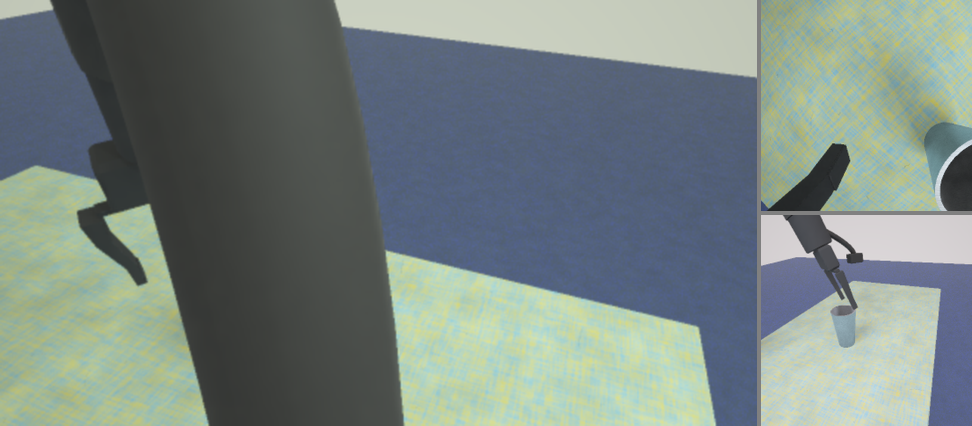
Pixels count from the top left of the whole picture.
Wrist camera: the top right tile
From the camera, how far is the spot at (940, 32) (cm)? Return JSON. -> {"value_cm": 19.4}
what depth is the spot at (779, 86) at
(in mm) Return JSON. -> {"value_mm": 228}
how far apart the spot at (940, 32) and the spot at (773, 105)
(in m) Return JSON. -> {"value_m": 0.222}
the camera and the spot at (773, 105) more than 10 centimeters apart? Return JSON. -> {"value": true}
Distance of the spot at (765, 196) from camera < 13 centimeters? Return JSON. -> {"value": false}
